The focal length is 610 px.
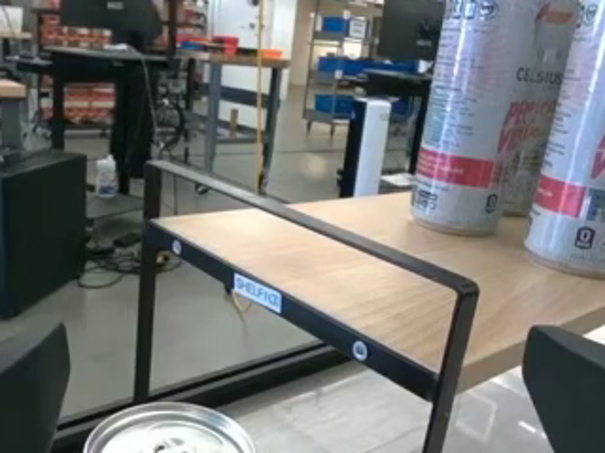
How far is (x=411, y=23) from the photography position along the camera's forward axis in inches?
167.05

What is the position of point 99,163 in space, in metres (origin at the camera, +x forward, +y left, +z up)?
(3.434, 1.170, 0.364)

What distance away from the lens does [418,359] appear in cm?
22.1

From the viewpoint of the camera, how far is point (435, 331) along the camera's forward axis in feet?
0.812

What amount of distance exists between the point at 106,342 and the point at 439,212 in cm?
205.7

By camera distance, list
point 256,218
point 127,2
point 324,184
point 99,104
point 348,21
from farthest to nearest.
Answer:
point 348,21 > point 324,184 > point 99,104 > point 127,2 > point 256,218

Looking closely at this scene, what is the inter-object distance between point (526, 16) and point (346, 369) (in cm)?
29.9

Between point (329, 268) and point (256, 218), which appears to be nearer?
point (329, 268)

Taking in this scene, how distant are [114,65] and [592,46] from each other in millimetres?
3198

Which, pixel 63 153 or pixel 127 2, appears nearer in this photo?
pixel 63 153

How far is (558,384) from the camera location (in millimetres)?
102

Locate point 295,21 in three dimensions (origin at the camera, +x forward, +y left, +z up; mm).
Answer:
(5319, 71, 1756)

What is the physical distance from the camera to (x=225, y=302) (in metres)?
2.646

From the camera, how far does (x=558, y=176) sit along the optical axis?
1.134 ft

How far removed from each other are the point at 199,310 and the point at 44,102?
1.564 metres

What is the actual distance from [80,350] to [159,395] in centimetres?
190.7

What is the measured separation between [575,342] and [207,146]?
15.131 feet

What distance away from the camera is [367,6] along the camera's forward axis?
538.2 centimetres

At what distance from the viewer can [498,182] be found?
390 millimetres

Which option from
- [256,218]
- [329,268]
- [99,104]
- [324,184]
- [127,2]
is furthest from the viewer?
[324,184]

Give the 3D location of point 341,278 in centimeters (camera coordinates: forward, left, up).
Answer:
(28.9, -1.7, -2.4)

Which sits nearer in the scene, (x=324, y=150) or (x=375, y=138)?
(x=375, y=138)

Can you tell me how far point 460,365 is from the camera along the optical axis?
21.2 cm
